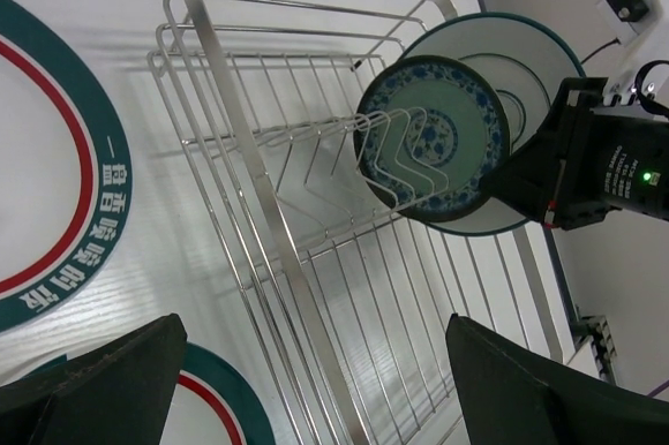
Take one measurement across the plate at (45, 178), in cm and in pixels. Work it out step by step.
Actual size: about 16.6 cm
Edge pixels: (46, 28), (46, 311)
Size in the image = 311 - 28 = 283 px
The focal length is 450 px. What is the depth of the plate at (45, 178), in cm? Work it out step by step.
Depth = focal length * actual size / size in the image = 450 * 16.6 / 283 = 26.4 cm
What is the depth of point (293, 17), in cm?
43.9
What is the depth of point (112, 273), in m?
0.281
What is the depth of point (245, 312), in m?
0.344
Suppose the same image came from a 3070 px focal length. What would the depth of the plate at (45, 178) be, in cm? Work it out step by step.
Depth = focal length * actual size / size in the image = 3070 * 16.6 / 283 = 180.1 cm
